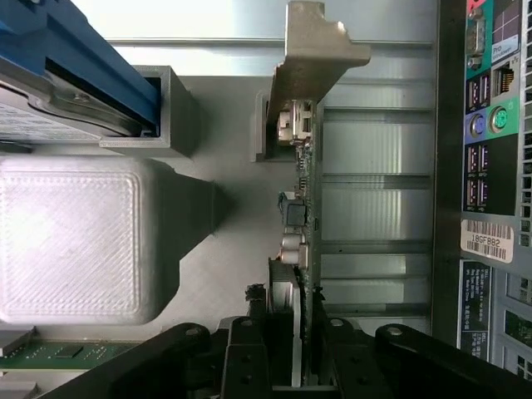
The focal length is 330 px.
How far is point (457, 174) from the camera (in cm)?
18.1
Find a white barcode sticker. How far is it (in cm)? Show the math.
Pixel: (485, 238)
Endpoints: (483, 256), (491, 222)
Apparent span = sqrt((491 - 483)**2 + (256 - 222)**2) = 35 px
Actual span ~ 1.8 cm
Distance from the camera = focal length * actual span / apparent span = 330 * 1.8 / 35 = 17.0 cm
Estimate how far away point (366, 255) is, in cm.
20.0
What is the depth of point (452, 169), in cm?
18.1
